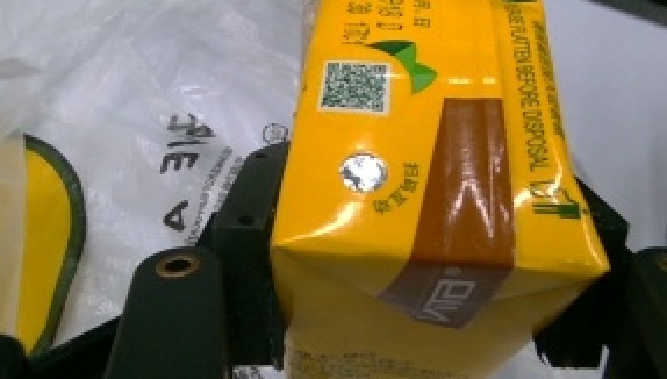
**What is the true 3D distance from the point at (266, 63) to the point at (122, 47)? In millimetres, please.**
About 67 millimetres.

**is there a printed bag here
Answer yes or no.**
Yes.

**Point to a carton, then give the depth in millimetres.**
(421, 163), 73 millimetres

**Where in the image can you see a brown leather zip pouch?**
I don't see the brown leather zip pouch anywhere in the frame.

